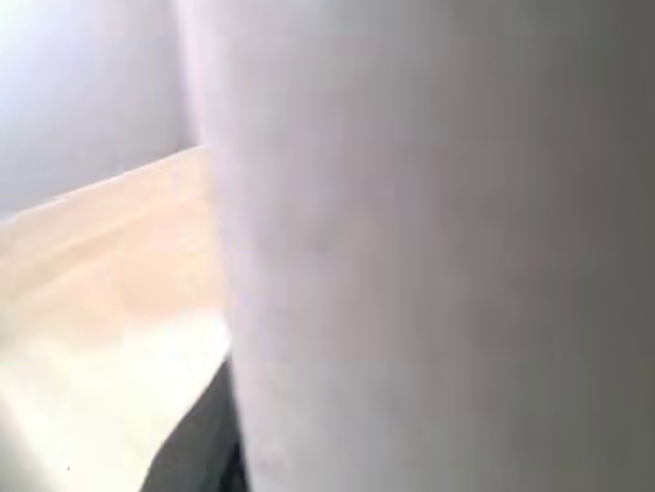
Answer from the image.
> Estimate the camera's range to the spot at pixel <460, 270>.
4.9cm
> What's the 3D distance the spot at pixel <584, 21> to the spot at pixel <623, 480>?
3.7cm
> how far is it the spot at pixel <228, 469> to the spot at pixel <460, 270>
3.3cm
> distance camera the spot at pixel <228, 469>
6.8cm
